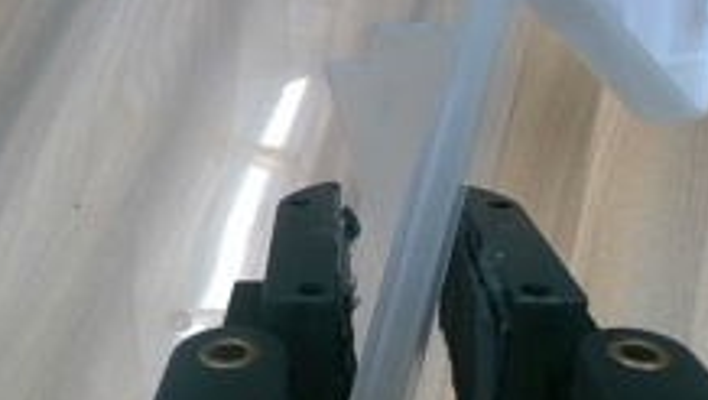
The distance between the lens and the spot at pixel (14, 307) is 19 cm.
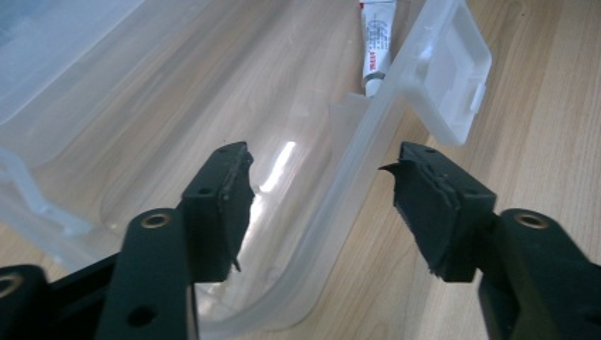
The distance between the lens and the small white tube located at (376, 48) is 24 cm.
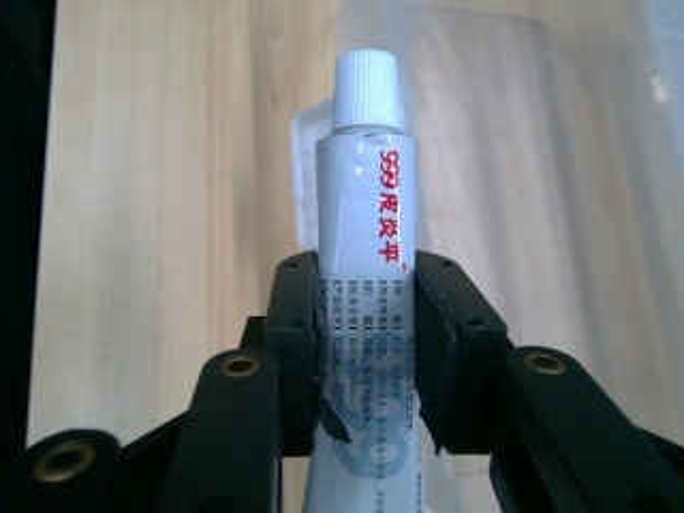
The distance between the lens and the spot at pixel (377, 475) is 9 cm.
